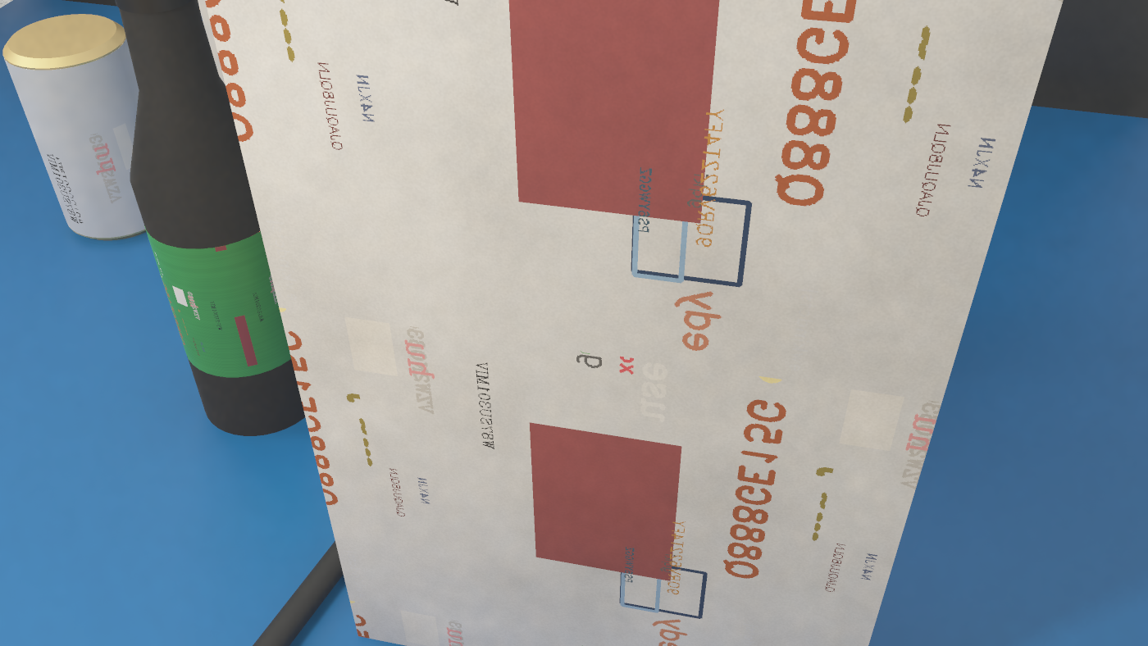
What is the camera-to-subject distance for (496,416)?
333 mm

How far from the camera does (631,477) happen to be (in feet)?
1.108

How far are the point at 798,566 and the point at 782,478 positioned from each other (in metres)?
0.042

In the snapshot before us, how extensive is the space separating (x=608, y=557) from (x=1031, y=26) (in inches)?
8.71

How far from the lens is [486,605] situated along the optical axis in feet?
1.318

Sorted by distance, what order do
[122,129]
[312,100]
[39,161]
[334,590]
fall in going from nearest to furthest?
[312,100] < [334,590] < [122,129] < [39,161]

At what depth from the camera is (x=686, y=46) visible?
0.790 feet

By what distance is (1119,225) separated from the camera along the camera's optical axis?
0.661m

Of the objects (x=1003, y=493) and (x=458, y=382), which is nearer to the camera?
(x=458, y=382)

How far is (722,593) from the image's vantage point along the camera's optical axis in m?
0.365

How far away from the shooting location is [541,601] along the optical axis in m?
0.392

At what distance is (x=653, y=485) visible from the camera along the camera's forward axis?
13.31 inches

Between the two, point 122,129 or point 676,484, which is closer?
point 676,484

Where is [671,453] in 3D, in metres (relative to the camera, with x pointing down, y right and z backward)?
(0.040, 0.030, -0.327)

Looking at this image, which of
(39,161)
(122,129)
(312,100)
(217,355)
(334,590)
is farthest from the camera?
(39,161)

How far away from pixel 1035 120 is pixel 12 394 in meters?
0.684

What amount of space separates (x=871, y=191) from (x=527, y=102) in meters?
0.086

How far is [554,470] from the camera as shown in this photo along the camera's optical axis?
344 millimetres

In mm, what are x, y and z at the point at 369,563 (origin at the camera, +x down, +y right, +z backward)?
(91, -78, -401)

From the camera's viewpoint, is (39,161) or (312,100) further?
(39,161)

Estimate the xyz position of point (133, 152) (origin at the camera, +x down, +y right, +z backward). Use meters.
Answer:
(-0.072, -0.185, -0.444)

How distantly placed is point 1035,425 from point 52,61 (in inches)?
21.78

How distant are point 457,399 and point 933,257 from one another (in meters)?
0.150
